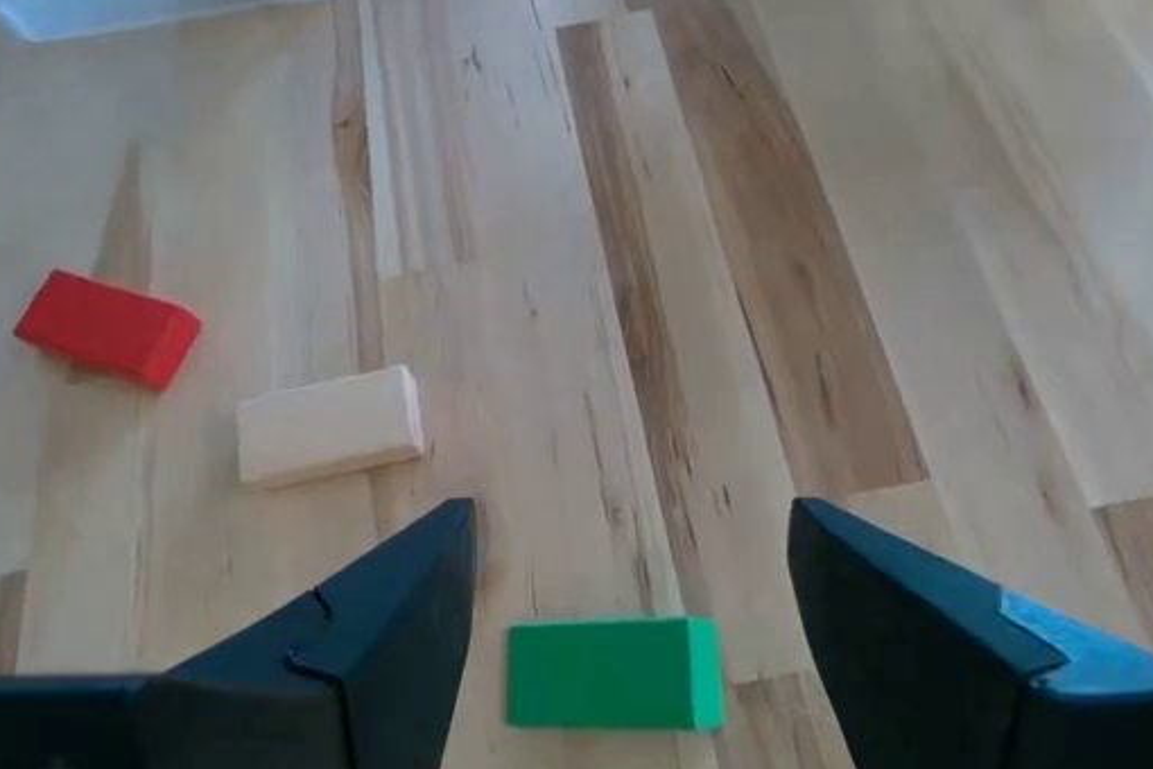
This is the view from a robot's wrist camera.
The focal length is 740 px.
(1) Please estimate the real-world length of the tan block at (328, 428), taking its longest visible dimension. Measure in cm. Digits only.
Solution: 6.3
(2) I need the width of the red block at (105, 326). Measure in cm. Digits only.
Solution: 3.3
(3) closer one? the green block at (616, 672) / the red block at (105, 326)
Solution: green block
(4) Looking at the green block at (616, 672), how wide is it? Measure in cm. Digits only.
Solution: 3.0
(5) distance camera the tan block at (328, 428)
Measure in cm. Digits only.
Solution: 25.0
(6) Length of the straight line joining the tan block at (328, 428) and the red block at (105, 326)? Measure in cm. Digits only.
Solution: 10.2
